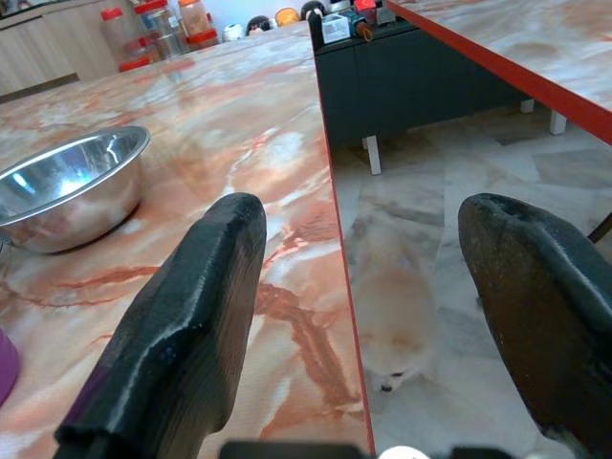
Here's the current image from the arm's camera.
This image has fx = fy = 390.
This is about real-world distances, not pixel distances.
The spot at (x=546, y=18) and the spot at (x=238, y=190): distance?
About 0.347m apart.

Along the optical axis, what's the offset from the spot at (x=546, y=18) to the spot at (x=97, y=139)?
My estimate is -0.090m.

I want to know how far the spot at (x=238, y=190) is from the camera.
It's about 0.250m away.

